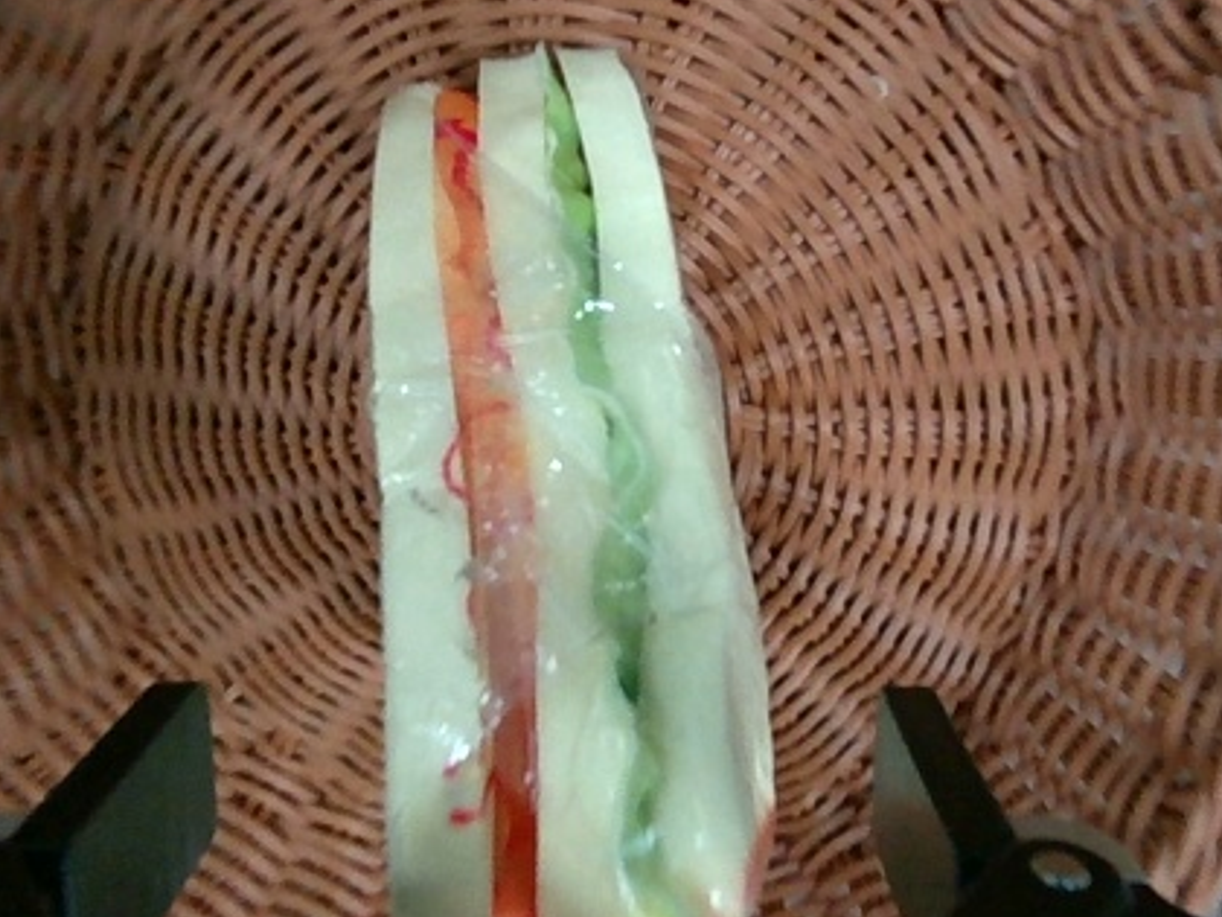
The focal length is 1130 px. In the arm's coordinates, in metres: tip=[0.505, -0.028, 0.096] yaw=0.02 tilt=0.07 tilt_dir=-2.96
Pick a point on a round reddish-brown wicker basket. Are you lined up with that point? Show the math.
Round reddish-brown wicker basket: at (1095, 208)
Going straight down, the gripper lands at: (552, 702)
Gap right in the picture: about 0.095 m
Gap up in the picture: about 0.067 m
Picture right, in the arm's axes = (cos(yaw), sin(yaw)) = (cos(0.02), sin(0.02)) = (1.000, 0.020)
Picture up, in the arm's axes = (-sin(yaw), cos(yaw)) = (-0.020, 1.000)
Move = gap right * picture right + gap up * picture up = 0.095 * (1.000, 0.020) + 0.067 * (-0.020, 1.000) = (0.094, 0.069) m
Goal = tip + move = (0.505, -0.028) + (0.094, 0.069) = (0.599, 0.041) m
Distance to move = sqrt(0.094^2 + 0.069^2) = 0.117 m
Lined up (within 0.02 m)? 0.117 >= 0.02, so no
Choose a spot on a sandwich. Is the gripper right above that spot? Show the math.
Sandwich: at (545, 560)
Going straight down, the gripper lands at: (552, 702)
Gap right in the picture: about -0.001 m
Gap up in the picture: about 0.024 m
Picture right, in the arm's axes = (cos(yaw), sin(yaw)) = (cos(0.02), sin(0.02)) = (1.000, 0.020)
Picture up, in the arm's axes = (-sin(yaw), cos(yaw)) = (-0.020, 1.000)
Move = gap right * picture right + gap up * picture up = -0.001 * (1.000, 0.020) + 0.024 * (-0.020, 1.000) = (-0.001, 0.024) m
Goal = tip + move = (0.505, -0.028) + (-0.001, 0.024) = (0.504, -0.004) m
Distance to move = sqrt((-0.001)^2 + 0.024^2) = 0.024 m
Lined up (within 0.02 m)? 0.024 >= 0.02, so no
